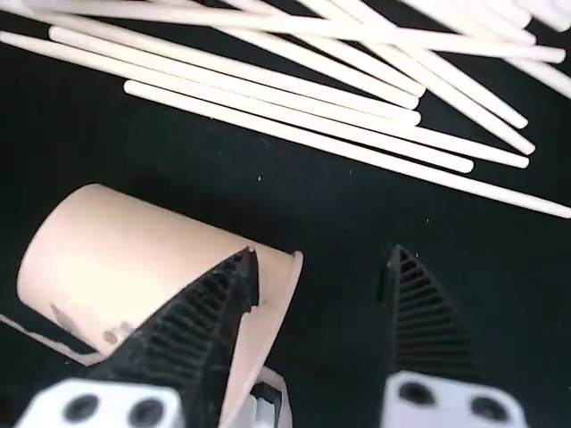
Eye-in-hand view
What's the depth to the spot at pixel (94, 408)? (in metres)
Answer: 0.074m
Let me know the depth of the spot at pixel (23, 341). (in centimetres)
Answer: 20.6cm
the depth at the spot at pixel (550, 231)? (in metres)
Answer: 0.184m
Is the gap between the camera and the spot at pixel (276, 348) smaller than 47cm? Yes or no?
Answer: yes
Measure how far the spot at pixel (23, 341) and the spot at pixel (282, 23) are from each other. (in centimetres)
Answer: 19.6cm
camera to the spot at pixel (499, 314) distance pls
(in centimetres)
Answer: 20.1cm
